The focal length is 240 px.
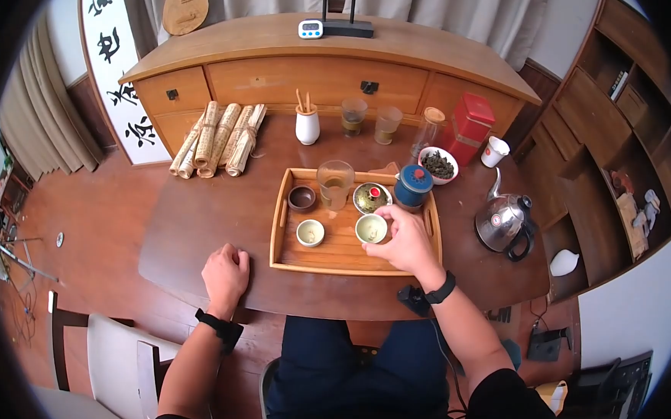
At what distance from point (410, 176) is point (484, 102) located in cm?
36.0

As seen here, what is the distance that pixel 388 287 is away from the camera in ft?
1.527

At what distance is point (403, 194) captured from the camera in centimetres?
49.8

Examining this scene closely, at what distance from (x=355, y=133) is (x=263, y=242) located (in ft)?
1.379

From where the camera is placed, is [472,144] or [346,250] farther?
[472,144]

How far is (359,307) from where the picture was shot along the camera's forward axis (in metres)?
0.441

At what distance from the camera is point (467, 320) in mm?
319

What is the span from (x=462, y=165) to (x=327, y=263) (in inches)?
19.87

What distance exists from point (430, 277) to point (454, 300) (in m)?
0.063

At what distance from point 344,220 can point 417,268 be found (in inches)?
8.68

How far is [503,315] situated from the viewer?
2.717ft

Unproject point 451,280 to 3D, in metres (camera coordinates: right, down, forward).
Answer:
(0.197, 0.122, 0.355)

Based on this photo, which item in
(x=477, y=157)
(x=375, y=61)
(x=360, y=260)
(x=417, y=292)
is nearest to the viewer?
(x=417, y=292)

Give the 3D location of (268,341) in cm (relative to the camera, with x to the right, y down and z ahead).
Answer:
(-31.2, 60.3, 92.6)

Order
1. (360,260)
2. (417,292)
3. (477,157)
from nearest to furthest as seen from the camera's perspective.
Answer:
1. (417,292)
2. (360,260)
3. (477,157)

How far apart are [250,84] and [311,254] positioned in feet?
1.833

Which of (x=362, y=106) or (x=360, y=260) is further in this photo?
(x=362, y=106)

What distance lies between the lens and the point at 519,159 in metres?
1.348

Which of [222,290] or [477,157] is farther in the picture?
[477,157]

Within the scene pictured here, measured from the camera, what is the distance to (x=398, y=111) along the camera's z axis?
0.608 m

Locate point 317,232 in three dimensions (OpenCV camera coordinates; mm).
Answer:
(-37, 48, 490)

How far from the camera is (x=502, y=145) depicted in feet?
1.962

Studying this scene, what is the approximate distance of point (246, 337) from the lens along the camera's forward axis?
35.87 inches
